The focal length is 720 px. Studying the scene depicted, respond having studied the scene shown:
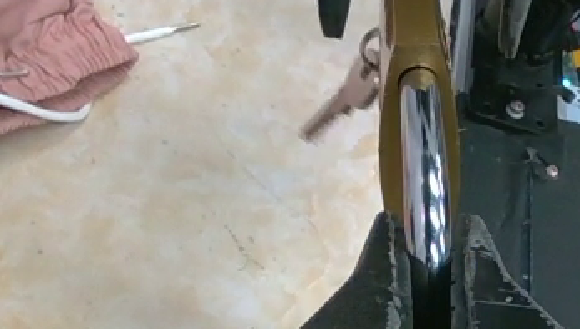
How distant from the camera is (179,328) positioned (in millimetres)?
365

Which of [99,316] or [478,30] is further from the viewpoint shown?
[478,30]

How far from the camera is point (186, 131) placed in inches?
17.23

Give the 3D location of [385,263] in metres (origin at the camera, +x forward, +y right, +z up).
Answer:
(0.113, 0.015, -0.015)

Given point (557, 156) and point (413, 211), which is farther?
point (557, 156)

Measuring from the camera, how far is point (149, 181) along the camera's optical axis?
1.354ft

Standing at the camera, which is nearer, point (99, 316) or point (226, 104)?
point (99, 316)

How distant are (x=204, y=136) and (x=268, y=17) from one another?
0.389 feet

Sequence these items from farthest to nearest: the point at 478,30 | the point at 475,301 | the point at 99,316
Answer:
the point at 478,30, the point at 99,316, the point at 475,301

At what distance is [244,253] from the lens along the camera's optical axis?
39.6cm

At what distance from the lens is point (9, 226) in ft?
1.253

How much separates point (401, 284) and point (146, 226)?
0.306 metres

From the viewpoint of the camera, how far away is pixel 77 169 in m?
0.410

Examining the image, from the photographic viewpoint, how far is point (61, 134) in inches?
16.53

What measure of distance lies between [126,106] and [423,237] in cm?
34.5

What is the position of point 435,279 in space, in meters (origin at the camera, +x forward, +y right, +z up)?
(0.109, 0.022, -0.018)

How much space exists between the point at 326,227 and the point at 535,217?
13.7 centimetres

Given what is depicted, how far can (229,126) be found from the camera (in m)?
0.446

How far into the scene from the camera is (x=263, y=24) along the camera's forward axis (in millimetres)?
508

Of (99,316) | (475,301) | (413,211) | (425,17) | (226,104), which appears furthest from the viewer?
(226,104)

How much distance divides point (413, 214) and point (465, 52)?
1.421 feet

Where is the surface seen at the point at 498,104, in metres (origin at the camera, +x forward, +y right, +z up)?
(0.492, 0.147, 0.042)

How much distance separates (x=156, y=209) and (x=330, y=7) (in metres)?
0.222
